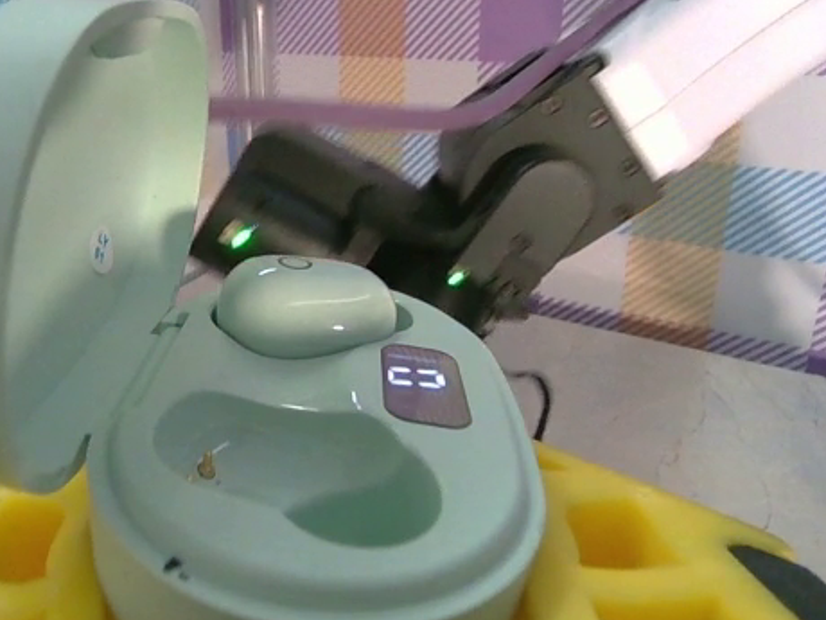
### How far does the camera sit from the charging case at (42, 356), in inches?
2.6 inches.

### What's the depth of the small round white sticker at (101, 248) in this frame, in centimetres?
8.2 centimetres.

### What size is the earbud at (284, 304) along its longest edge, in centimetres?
2.0 centimetres.

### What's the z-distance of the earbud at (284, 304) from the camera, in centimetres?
7.6 centimetres.

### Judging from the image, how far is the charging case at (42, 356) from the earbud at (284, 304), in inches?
1.0 inches.

